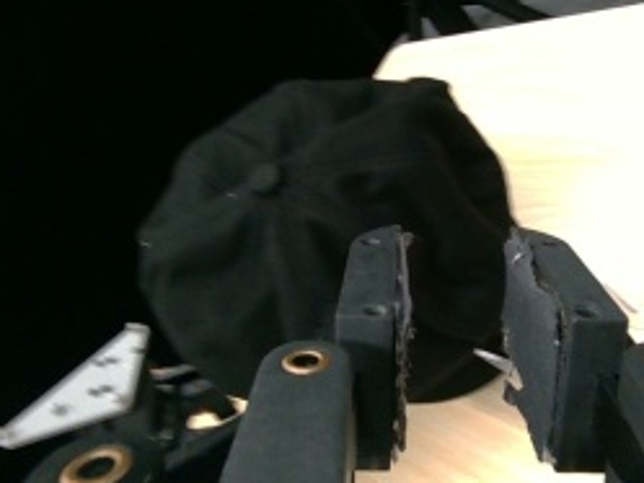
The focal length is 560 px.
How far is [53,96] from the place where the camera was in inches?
45.99

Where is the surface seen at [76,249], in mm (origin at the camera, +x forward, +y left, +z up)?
(1245, 498, -16)

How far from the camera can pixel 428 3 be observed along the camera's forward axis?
1561 millimetres

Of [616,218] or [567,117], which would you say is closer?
[616,218]

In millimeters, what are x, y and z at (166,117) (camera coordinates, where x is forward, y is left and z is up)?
(1297, 334, 274)

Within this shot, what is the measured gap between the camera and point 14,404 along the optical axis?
4.074 feet

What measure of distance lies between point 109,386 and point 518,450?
0.270m

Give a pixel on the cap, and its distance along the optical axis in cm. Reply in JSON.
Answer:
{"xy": [311, 218], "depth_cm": 27.0}

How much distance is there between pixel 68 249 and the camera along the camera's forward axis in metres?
1.238

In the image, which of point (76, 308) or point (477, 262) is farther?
point (76, 308)

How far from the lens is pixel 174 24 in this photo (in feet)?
4.178

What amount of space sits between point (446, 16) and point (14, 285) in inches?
49.26

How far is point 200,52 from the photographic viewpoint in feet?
4.314

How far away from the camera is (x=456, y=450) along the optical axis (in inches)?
16.15

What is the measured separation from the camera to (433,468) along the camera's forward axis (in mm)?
417

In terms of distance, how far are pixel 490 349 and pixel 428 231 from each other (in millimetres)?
120

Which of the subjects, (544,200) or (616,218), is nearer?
(616,218)

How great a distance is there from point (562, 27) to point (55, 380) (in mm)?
1197
